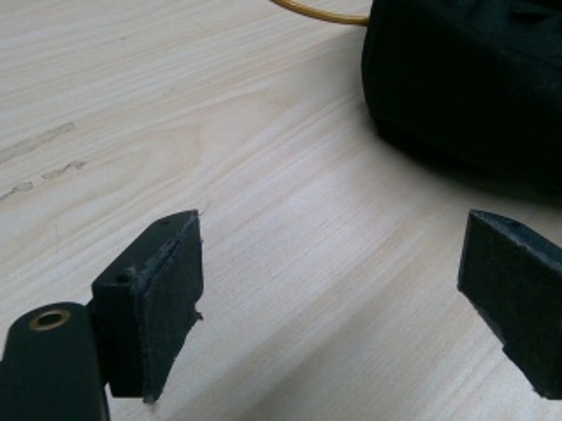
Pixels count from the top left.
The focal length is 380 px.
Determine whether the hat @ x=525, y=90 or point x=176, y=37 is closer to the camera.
The hat @ x=525, y=90.
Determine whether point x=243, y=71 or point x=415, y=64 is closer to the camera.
Point x=415, y=64.
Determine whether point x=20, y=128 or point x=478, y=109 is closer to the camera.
Point x=478, y=109.
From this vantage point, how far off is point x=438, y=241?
17.6 cm.
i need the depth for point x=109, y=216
17.0 cm.
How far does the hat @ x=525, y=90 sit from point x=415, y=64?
4.9 cm.
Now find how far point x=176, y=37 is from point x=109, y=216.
14.1 cm.
